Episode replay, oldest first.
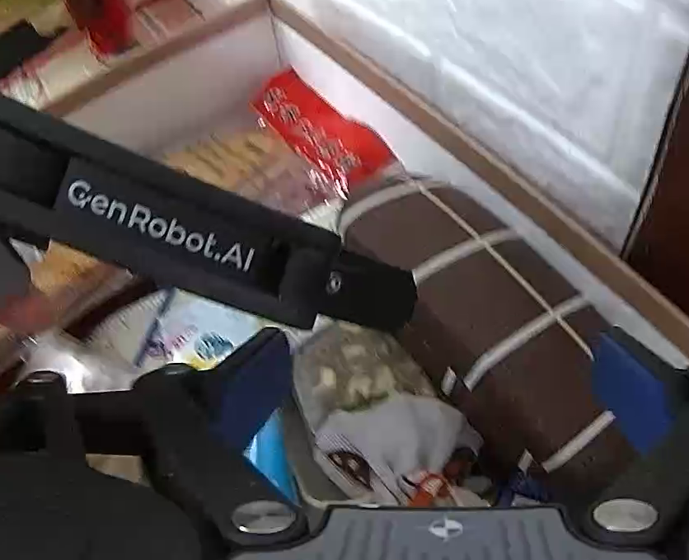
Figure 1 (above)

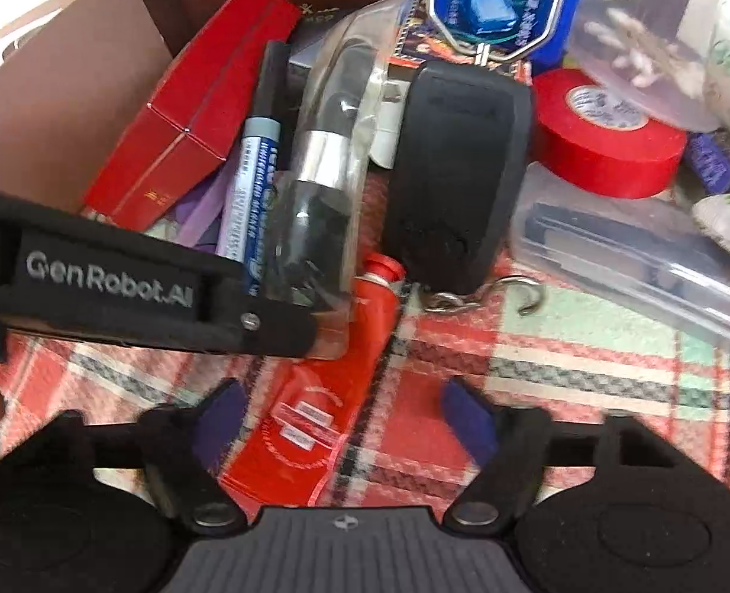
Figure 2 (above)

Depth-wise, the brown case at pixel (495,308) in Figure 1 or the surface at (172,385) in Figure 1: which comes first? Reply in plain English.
Between the brown case at pixel (495,308) in Figure 1 and the surface at (172,385) in Figure 1, the lens is nearest to the surface at (172,385) in Figure 1.

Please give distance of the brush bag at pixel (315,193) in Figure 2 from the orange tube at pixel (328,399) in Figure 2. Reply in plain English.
The brush bag at pixel (315,193) in Figure 2 and the orange tube at pixel (328,399) in Figure 2 are 7.5 cm apart.

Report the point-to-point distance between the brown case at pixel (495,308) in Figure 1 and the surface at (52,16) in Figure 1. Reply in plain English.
The straight-line distance between the brown case at pixel (495,308) in Figure 1 and the surface at (52,16) in Figure 1 is 50.6 cm.

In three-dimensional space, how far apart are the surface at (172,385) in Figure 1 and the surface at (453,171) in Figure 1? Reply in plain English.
Straight-line distance, the surface at (172,385) in Figure 1 to the surface at (453,171) in Figure 1: 18.1 cm.

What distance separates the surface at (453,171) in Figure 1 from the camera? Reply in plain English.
The z-distance from the camera to the surface at (453,171) in Figure 1 is 24.9 cm.

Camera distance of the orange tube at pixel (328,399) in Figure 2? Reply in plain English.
The image puts the orange tube at pixel (328,399) in Figure 2 at a depth of 15.7 cm.

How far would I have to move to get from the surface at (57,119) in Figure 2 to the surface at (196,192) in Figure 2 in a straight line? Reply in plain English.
As the crow flies, the surface at (57,119) in Figure 2 to the surface at (196,192) in Figure 2 is 12.6 cm.

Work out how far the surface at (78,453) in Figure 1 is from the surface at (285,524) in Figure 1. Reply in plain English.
The straight-line distance between the surface at (78,453) in Figure 1 and the surface at (285,524) in Figure 1 is 3.2 cm.

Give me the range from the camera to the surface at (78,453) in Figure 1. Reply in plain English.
Looking through the camera, the surface at (78,453) in Figure 1 is about 7.5 cm away.

